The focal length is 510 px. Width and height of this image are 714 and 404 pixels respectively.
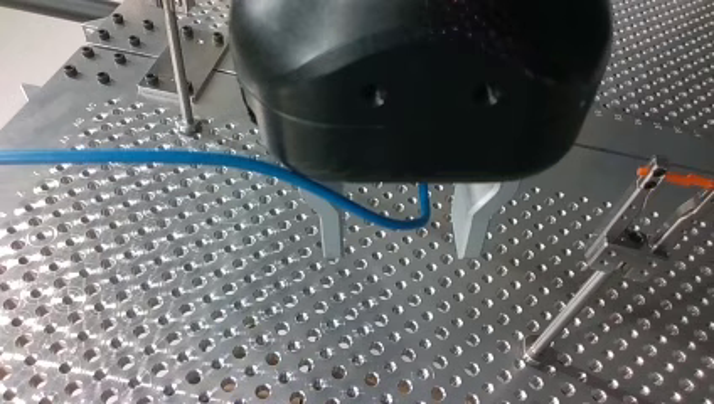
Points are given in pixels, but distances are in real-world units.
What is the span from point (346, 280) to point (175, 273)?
0.111 meters

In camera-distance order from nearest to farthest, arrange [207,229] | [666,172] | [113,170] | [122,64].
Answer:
1. [666,172]
2. [207,229]
3. [113,170]
4. [122,64]

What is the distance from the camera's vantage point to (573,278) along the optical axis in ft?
1.218

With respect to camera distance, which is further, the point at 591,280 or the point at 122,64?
the point at 122,64

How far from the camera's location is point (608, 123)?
496mm

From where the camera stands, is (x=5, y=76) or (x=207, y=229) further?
(x=5, y=76)

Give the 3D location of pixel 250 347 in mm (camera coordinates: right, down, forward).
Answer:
(-67, 81, 307)

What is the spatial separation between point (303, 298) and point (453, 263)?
0.362ft

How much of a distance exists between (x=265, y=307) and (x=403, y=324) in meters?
0.089

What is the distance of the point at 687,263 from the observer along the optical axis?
0.395 m

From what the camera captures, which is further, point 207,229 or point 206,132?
point 206,132

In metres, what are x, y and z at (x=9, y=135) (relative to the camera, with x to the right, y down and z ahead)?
(-0.269, -0.060, 0.392)

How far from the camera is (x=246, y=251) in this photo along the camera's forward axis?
0.351 metres

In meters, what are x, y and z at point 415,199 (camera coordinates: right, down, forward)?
(0.042, -0.011, 0.402)

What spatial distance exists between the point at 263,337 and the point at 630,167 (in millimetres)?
353

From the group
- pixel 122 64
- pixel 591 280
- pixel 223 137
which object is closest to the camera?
pixel 591 280

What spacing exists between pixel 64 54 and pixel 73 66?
87mm

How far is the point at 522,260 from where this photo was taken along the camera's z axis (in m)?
0.376

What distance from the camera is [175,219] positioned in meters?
0.361

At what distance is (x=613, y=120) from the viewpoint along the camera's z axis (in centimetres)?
50.2

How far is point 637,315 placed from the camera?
357 millimetres

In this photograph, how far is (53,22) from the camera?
55.1cm
